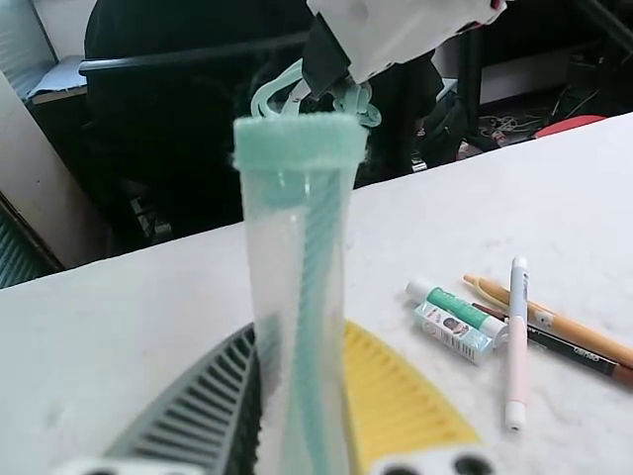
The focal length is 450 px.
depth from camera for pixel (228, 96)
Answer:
approx. 57.5 cm
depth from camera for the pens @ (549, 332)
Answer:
approx. 30.7 cm
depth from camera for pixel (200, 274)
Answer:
approx. 43.8 cm
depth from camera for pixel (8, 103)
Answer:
approx. 105.3 cm
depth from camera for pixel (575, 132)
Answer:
approx. 52.7 cm
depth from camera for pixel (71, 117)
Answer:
approx. 132.0 cm
